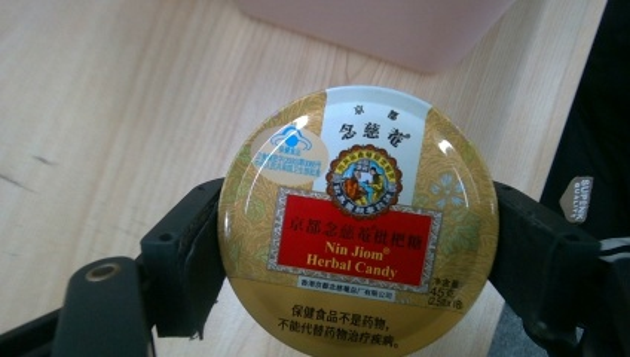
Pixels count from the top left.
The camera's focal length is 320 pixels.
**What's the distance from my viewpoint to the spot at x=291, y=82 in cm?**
The z-distance from the camera to the spot at x=291, y=82 is 19.6 centimetres.

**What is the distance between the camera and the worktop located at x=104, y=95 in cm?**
The camera's distance to the worktop located at x=104, y=95 comes out to 20.5 centimetres.

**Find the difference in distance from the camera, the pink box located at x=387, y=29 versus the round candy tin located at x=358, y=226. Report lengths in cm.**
In this image, the pink box located at x=387, y=29 is behind the round candy tin located at x=358, y=226 by roughly 9.4 centimetres.

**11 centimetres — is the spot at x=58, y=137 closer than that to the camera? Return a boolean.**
false

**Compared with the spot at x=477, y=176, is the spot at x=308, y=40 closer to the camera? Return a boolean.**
false

